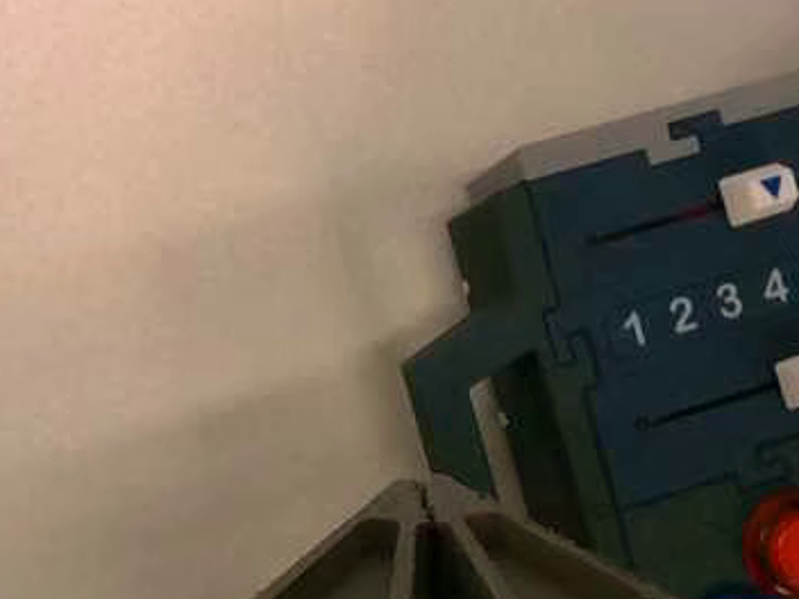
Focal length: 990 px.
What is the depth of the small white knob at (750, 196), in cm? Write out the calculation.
Physical size ~ 2.1 cm
Edge pixels: (722, 205), (798, 182)
Size in pixels = sqrt((798 - 722)**2 + (205 - 182)**2) = 79 px
Depth = focal length * physical size / size in pixels = 990 * 2.1 / 79 = 26.3 cm
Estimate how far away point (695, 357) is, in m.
0.29
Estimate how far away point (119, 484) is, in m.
0.36
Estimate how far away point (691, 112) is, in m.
0.29
